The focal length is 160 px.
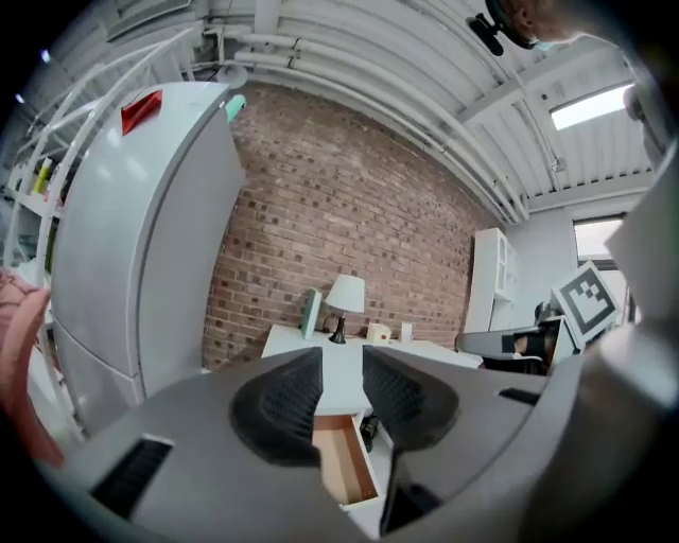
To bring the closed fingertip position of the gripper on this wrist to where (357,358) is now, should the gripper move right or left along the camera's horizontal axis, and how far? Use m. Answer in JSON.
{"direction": "right", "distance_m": 0.065}

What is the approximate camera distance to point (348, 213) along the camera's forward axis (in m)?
0.93

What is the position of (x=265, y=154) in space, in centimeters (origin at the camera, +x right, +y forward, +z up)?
(-42.9, 77.3, 67.9)

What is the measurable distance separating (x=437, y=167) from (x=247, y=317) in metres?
1.94

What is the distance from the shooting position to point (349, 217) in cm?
93.5

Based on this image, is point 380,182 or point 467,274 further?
point 467,274

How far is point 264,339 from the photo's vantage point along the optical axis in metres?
0.77

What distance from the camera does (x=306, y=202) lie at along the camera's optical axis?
85.2cm

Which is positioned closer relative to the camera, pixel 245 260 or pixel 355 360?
pixel 355 360

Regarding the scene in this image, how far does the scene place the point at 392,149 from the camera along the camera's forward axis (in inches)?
41.70

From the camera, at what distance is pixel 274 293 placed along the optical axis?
79.4 cm

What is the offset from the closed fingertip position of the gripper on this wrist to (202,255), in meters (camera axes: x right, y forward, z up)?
(-0.536, 0.398, 0.111)

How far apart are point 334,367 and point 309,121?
1407 mm

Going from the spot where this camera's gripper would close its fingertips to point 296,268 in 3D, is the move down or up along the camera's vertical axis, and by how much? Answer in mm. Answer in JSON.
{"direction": "up", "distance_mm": 59}

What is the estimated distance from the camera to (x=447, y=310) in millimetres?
1219

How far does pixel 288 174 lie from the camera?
0.82 metres

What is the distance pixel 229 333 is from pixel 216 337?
7.8 cm

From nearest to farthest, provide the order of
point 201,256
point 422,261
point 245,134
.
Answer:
1. point 201,256
2. point 245,134
3. point 422,261

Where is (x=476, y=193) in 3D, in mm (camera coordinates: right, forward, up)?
(1660, 1470, 922)

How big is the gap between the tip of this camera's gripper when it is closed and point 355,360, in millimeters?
572

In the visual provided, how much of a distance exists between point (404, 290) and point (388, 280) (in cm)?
15.3

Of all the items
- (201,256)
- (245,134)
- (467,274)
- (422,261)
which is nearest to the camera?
(201,256)

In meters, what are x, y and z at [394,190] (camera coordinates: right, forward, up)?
(0.395, 1.049, 0.572)

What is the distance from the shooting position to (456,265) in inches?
49.95

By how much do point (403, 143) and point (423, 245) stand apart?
2.950ft

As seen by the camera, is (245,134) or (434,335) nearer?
(245,134)

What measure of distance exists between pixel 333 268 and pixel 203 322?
730mm
